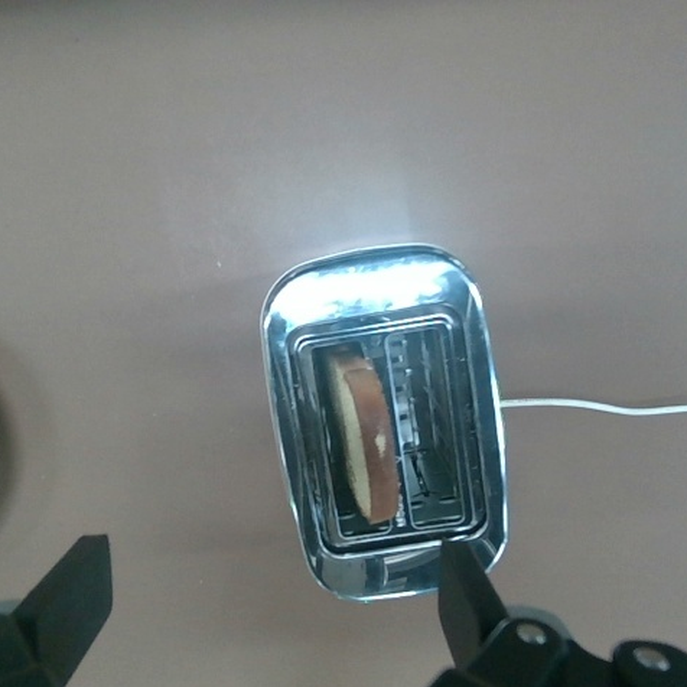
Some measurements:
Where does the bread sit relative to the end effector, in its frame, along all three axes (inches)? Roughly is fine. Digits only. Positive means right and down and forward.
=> [+1, +0, +7]
